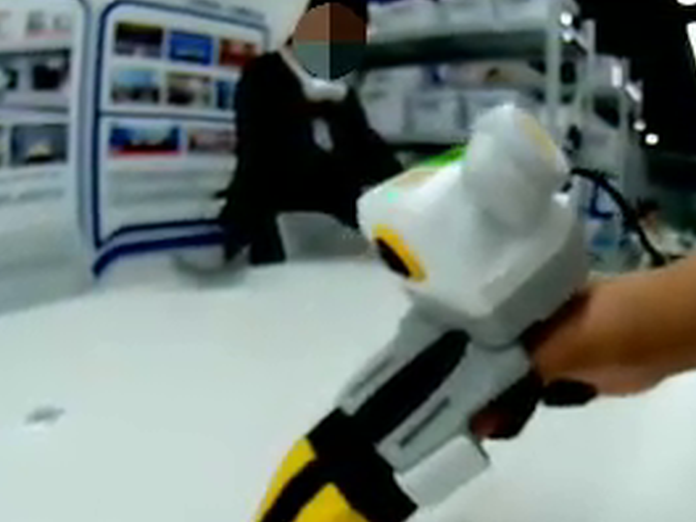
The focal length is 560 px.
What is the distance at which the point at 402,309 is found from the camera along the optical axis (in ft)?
3.030

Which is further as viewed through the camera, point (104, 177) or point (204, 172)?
point (204, 172)

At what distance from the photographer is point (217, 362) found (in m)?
0.623

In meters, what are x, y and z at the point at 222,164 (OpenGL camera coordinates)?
(-0.605, 0.487, -2.679)

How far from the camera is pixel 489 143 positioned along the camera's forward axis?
18.6 cm

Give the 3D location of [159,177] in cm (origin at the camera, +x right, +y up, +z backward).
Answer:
(-84.0, 40.2, -242.3)

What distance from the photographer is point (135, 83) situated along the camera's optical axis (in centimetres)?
226.6

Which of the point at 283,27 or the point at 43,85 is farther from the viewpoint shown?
the point at 283,27

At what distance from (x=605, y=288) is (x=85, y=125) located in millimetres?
2317

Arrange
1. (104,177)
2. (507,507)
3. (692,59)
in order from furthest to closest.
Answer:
(692,59) > (104,177) > (507,507)

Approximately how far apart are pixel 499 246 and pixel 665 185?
18.094 feet

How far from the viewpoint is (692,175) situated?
4616 millimetres

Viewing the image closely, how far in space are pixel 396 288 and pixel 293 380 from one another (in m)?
0.601

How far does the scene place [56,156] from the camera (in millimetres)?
2032

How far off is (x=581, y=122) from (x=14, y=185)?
2725mm

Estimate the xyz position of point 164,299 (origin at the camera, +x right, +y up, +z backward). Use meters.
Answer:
(-0.340, -0.061, -1.006)

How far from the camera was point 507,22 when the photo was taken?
2.393 meters

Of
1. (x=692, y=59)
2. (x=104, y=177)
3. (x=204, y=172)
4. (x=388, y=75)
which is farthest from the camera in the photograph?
(x=692, y=59)

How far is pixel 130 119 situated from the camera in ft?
7.463

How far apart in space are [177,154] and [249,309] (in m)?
1.784

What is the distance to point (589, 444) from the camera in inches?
16.68

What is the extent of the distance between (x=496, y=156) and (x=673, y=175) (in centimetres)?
550.7

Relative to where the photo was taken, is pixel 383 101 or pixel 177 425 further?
pixel 383 101
